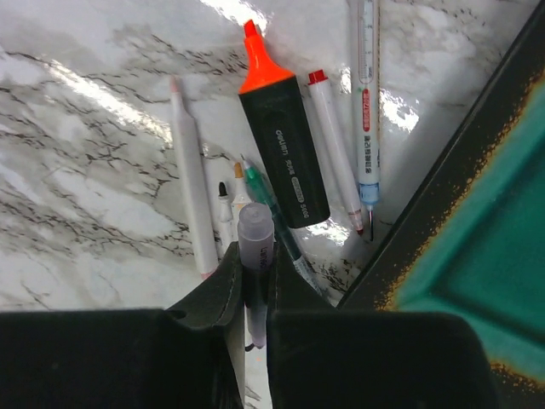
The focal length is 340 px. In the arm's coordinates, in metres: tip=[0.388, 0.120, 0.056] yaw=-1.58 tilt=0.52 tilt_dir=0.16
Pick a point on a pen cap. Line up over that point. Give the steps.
Pen cap: pixel (256, 225)
Going straight down, the gripper lands at: (269, 221)
Offset right in the image ≈ 0.004 m
Offset up in the image ≈ 0.028 m
Image right, in the arm's axes = (cos(yaw), sin(yaw)) = (cos(-1.58), sin(-1.58)) = (-0.009, -1.000)
Image up, in the arm's axes = (-sin(yaw), cos(yaw)) = (1.000, -0.009)
Move = offset right × image right + offset up × image up = 0.004 × (-0.009, -1.000) + 0.028 × (1.000, -0.009) = (0.028, -0.004) m
Goal = tip + move = (0.388, 0.120) + (0.028, -0.004) = (0.416, 0.116) m
Length of the move = √(0.028² + (-0.004)²) = 0.028 m
Lined up before moving (within 0.02 m)? 0.028 ≥ 0.02, so no
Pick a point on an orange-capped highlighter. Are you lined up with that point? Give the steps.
Orange-capped highlighter: pixel (269, 94)
Going straight down, the gripper lands at: (269, 221)
Offset right in the image ≈ 0.002 m
Offset up in the image ≈ 0.065 m
Image right, in the arm's axes = (cos(yaw), sin(yaw)) = (cos(-1.58), sin(-1.58)) = (-0.009, -1.000)
Image up, in the arm's axes = (-sin(yaw), cos(yaw)) = (1.000, -0.009)
Move = offset right × image right + offset up × image up = 0.002 × (-0.009, -1.000) + 0.065 × (1.000, -0.009) = (0.065, -0.003) m
Goal = tip + move = (0.388, 0.120) + (0.065, -0.003) = (0.453, 0.117) m
Length of the move = √(0.065² + (-0.003)²) = 0.065 m
Lined up (within 0.02 m)? 0.065 ≥ 0.02, so no
